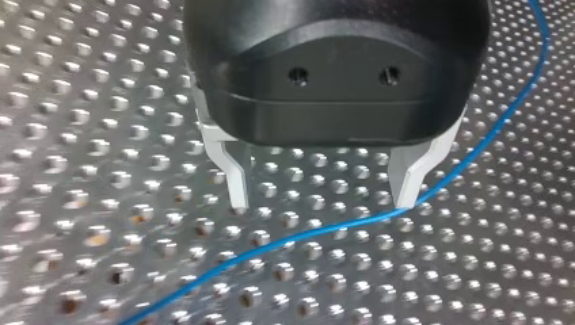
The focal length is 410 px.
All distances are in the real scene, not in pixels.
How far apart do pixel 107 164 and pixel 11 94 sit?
5.7cm

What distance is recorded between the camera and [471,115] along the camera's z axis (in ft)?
1.028

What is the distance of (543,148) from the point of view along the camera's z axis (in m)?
0.326

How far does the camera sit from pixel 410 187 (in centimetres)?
15.3

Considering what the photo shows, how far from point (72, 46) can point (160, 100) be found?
0.055 meters

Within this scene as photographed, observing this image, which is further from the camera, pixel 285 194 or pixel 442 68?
pixel 285 194

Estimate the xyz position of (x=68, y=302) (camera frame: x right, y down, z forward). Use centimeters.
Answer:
(-8.7, 5.0, 16.2)

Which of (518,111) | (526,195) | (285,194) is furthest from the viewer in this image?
(518,111)

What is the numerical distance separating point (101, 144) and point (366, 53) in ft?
0.537

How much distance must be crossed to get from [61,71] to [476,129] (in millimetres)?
274

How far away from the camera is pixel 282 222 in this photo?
0.697 ft

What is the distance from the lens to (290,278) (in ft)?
0.652

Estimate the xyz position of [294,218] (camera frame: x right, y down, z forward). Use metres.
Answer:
(0.001, 0.023, 0.217)

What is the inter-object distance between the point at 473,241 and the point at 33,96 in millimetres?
254

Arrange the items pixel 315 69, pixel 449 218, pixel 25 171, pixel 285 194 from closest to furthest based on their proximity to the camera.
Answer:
pixel 315 69, pixel 25 171, pixel 285 194, pixel 449 218

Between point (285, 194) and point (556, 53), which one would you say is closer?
point (285, 194)

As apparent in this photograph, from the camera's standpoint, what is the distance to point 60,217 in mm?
176

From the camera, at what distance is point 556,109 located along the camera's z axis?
1.184 ft

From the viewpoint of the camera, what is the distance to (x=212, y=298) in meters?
0.182

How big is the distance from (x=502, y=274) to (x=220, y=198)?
173 millimetres

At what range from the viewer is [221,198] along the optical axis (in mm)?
207

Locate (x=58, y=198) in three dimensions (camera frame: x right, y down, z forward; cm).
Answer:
(-10.1, 1.0, 18.0)
